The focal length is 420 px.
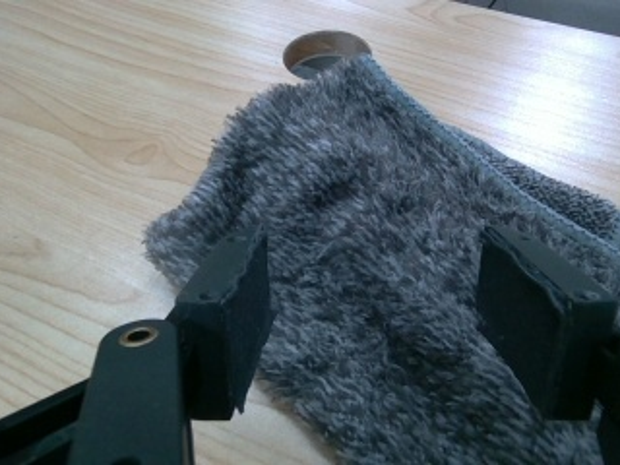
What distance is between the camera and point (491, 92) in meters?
0.21

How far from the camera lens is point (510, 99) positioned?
206 millimetres

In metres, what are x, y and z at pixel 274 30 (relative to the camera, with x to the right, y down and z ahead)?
(-0.021, -0.122, 0.255)

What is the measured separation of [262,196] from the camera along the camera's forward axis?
0.470ft

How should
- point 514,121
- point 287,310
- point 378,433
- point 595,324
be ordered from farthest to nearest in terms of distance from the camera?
point 514,121 → point 287,310 → point 378,433 → point 595,324

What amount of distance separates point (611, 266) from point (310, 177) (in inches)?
3.86

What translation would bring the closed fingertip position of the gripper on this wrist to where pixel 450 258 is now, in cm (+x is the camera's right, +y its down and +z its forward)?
(2.7, 0.2, 1.8)

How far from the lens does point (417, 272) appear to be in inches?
5.00

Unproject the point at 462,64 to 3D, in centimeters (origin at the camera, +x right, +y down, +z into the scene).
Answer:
(8.3, -9.2, 22.4)

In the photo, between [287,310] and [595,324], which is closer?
[595,324]

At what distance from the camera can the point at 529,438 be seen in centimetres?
9.2

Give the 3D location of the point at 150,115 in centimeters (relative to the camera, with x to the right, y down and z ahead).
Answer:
(-8.0, -5.9, 21.8)

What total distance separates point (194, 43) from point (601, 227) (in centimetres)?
23.1

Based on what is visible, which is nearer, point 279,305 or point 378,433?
point 378,433

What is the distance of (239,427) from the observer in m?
0.13

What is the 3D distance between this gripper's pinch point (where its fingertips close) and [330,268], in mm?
30

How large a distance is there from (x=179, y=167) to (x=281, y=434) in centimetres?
12.4

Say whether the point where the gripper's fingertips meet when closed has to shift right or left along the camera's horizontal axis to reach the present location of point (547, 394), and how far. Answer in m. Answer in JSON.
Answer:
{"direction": "right", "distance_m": 0.023}

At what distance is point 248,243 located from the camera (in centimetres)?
8.6

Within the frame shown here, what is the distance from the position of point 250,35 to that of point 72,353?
0.20 metres

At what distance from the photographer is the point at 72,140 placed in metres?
0.21

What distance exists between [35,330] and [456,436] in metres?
0.14

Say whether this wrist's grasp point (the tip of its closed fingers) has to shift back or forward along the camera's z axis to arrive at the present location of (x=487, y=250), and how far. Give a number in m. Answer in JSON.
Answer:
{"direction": "back", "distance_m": 0.025}

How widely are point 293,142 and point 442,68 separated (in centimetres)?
12.7

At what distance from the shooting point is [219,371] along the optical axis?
0.213 ft

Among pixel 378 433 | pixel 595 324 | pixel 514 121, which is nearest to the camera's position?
pixel 595 324

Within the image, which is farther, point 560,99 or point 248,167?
point 560,99
